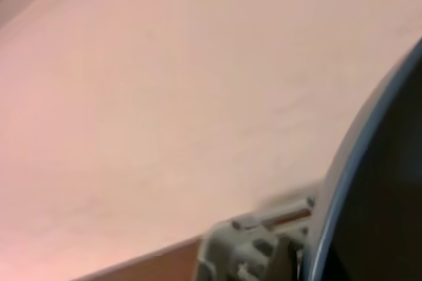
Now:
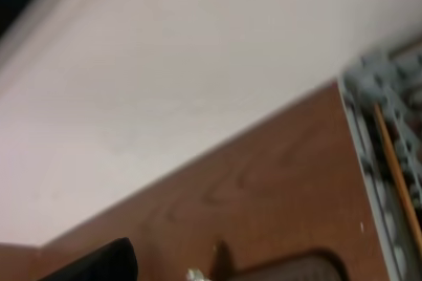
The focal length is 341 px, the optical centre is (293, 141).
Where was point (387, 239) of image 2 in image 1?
out of view
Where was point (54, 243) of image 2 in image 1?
out of view
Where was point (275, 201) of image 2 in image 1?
out of view
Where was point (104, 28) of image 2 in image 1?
out of view
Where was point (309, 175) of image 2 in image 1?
out of view
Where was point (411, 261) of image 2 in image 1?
out of view
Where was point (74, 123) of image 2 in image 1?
out of view
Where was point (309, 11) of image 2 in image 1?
[191, 153]
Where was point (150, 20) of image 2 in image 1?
[3, 135]
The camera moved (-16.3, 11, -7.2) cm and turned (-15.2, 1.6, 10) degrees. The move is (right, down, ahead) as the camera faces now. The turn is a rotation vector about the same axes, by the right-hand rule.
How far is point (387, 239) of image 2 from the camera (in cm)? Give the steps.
In image 1: out of view, so can't triangulate
Depth by eye ≈ 36.2 cm
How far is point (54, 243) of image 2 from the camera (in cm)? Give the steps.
In image 1: out of view, so can't triangulate
Depth by eye ≈ 98.8 cm
